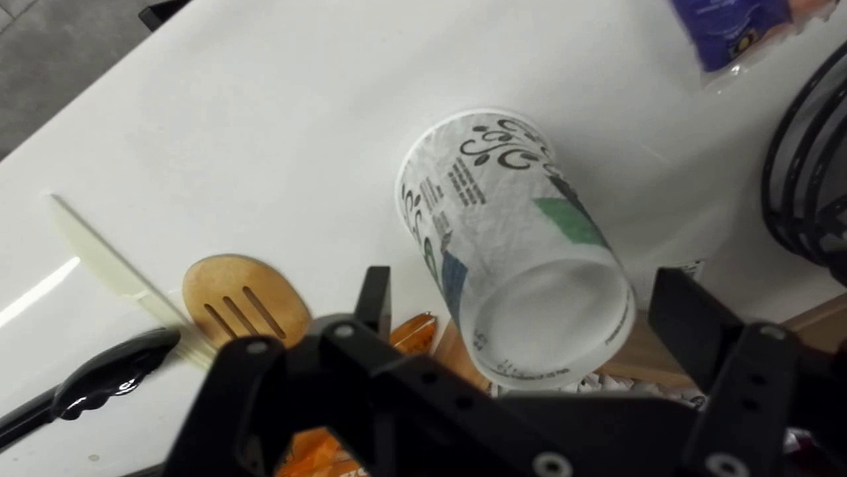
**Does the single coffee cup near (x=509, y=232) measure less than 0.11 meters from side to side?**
Yes.

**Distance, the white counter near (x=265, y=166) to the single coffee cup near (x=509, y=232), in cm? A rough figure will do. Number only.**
13

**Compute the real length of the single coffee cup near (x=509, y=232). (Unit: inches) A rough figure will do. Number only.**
5

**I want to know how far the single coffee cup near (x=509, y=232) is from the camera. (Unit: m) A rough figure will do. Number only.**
0.17

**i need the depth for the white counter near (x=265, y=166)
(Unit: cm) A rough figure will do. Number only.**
24

